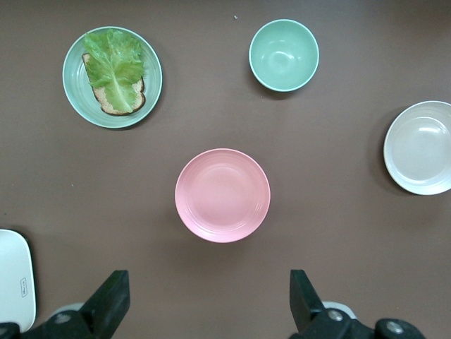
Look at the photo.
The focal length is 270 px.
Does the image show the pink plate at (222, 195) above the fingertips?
Yes.
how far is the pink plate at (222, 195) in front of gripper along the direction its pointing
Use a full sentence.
The forward distance from the fingertips along the tool axis to the pink plate at (222, 195) is 0.426 m.
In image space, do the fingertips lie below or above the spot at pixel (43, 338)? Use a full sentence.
The fingertips appear above the spot at pixel (43, 338) in the 2D image.
